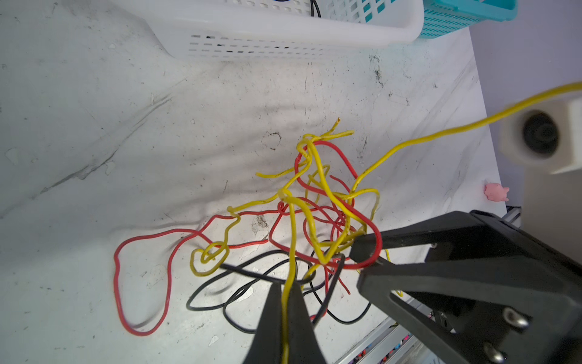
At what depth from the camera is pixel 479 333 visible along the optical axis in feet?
0.338

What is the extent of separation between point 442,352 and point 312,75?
0.269 m

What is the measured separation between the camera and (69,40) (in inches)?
6.46

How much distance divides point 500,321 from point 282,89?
0.245 meters

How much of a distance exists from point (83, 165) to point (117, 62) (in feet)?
0.285

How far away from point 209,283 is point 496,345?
201 millimetres

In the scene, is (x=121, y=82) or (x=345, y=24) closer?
(x=345, y=24)

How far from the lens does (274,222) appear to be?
0.752 feet

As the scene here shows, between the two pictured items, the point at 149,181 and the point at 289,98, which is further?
the point at 289,98

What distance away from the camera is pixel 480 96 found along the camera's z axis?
1.541ft

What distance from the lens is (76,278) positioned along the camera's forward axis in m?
0.156

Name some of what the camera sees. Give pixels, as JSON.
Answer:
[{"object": "yellow cable", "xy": [292, 240]}]

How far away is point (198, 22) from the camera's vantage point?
10.9cm

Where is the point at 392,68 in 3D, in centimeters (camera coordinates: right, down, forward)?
(17.6, -17.1, 33.8)

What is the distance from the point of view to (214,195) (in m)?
0.203

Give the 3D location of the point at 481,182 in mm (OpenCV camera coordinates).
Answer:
(426, 7, 444)

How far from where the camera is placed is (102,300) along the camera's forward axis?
16.2 centimetres

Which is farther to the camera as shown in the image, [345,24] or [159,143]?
[159,143]
